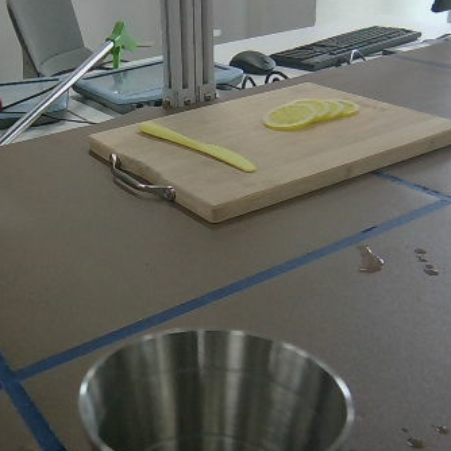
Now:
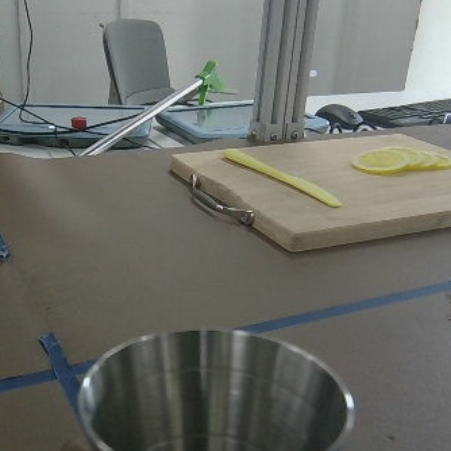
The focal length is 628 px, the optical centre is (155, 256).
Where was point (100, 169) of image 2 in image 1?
[21, 158]
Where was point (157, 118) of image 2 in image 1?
[73, 87]
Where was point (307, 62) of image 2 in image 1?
[209, 21]
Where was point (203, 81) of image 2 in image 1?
[114, 44]
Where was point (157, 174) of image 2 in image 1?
[77, 157]
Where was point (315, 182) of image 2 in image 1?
[230, 148]
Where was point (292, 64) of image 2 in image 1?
[195, 27]
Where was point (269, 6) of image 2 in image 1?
out of view
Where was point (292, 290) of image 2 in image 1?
[216, 263]
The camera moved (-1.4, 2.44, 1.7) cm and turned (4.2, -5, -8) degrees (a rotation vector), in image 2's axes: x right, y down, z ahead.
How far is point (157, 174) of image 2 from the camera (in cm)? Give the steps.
Match in image 1: (77, 157)
Lens distortion: small
With the camera's turn undone = (77, 157) rotated by (-4.2, 5, 8) degrees = (144, 198)
Disparity in y = 198 - 174 = 24 px
Pixels from centre = 198 - 256 = -58 px
Depth = (focal length * move down - pixels from centre * move ahead) / disparity = (628 * 2.44 - (-58) * 1.7) / 24 = (1532.32 - (-98.6)) / 24 = 1630.92 / 24 = 68.0 cm
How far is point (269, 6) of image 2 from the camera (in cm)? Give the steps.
Match in image 1: out of view, so can't triangulate
Depth ≈ 72.7 cm
